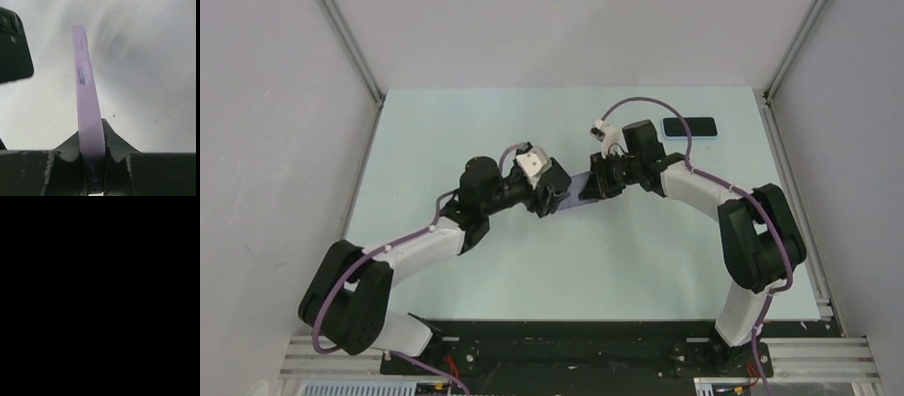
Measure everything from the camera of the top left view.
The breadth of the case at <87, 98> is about twelve millimetres.
